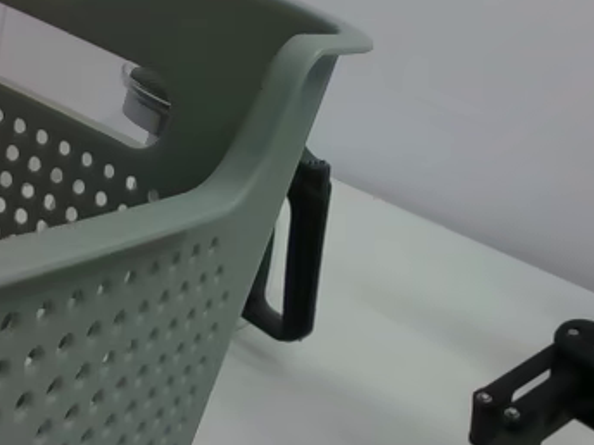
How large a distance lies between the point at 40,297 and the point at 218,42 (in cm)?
16.2

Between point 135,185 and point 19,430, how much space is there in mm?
158

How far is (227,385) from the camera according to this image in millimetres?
494

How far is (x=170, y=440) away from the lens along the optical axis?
29.2cm

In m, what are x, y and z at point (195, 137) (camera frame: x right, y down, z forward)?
(-0.033, -0.028, 0.340)

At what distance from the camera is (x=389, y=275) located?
727mm

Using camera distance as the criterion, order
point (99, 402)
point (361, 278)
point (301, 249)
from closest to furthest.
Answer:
1. point (99, 402)
2. point (301, 249)
3. point (361, 278)

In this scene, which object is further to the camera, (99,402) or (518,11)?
(518,11)

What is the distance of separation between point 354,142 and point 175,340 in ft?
2.267

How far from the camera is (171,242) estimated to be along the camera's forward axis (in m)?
0.220

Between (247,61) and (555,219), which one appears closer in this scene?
(247,61)

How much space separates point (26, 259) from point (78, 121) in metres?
0.194

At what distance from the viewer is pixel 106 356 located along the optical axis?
0.225m

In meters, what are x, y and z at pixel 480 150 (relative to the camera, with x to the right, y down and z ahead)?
(0.155, -0.060, 0.903)

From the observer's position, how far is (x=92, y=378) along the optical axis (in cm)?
22.3

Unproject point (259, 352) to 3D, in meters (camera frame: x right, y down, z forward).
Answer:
(-0.019, 0.068, 0.540)

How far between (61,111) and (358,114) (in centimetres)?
58.6

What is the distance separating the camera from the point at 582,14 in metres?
0.857

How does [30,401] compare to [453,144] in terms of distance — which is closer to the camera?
[30,401]

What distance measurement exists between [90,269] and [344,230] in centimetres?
60.2

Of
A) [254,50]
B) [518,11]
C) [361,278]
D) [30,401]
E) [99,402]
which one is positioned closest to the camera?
[30,401]

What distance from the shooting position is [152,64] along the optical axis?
1.130ft

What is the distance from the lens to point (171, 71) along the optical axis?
341mm
